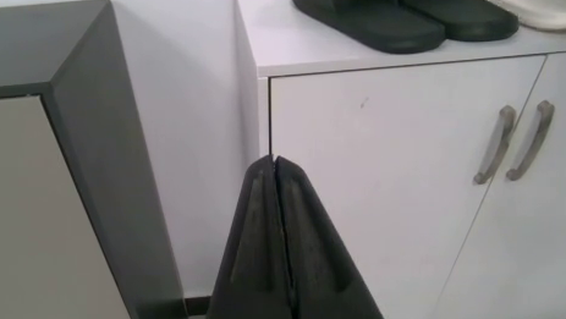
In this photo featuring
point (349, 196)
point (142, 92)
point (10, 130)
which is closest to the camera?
point (10, 130)

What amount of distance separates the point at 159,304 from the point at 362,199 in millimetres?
400

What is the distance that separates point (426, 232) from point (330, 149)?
18.3 cm

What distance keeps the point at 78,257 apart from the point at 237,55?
0.328 metres

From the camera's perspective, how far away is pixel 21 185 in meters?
0.347

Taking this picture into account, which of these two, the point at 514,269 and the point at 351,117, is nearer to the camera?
the point at 351,117

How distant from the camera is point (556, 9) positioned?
0.367 m

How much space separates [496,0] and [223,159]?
0.448 metres

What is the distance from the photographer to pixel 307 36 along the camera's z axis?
374 mm

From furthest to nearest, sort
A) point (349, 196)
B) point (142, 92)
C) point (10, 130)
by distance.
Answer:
point (142, 92), point (349, 196), point (10, 130)

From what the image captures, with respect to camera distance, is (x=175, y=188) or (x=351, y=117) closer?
(x=351, y=117)

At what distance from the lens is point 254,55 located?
1.109ft

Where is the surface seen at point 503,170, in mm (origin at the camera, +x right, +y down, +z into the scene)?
(226, 12, 436)

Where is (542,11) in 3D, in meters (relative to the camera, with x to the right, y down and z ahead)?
(0.215, -0.123, 0.364)

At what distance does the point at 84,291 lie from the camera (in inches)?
17.69

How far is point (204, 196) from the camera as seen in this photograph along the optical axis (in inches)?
29.17

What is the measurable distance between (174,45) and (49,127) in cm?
28.6

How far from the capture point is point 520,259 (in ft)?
1.778

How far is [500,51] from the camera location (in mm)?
353

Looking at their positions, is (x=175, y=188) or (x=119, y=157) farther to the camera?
(x=175, y=188)

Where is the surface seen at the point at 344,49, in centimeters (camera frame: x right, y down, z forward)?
(5.0, -9.2, 34.9)

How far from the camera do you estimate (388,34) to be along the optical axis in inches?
13.28

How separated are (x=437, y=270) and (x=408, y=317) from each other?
113mm
